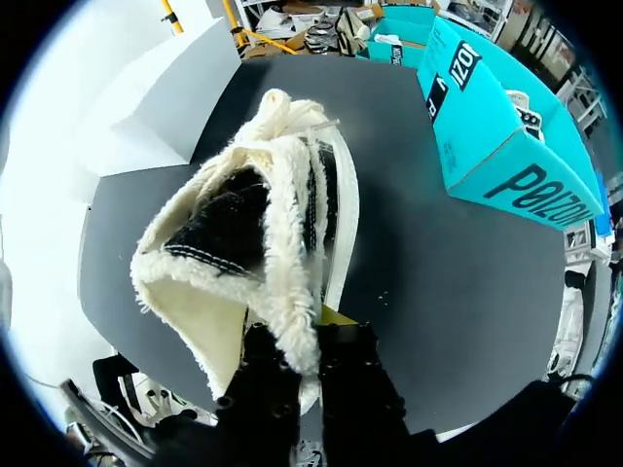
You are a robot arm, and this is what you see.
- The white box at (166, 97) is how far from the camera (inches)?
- The camera is 7.1 in from the white box at (166, 97).
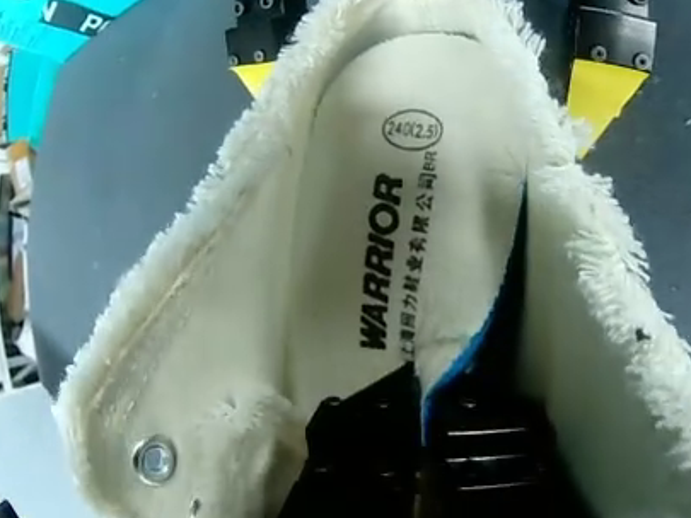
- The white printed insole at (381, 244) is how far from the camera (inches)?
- The camera is 3.8 in from the white printed insole at (381, 244).
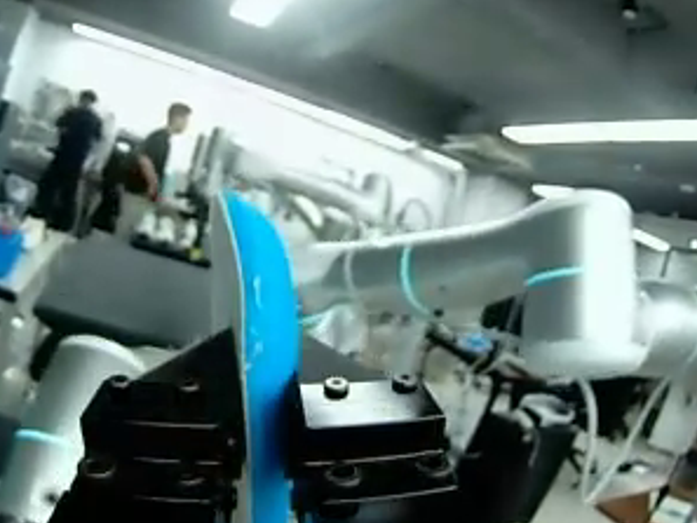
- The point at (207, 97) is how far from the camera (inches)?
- The camera is 183.0 in from the point at (207, 97).
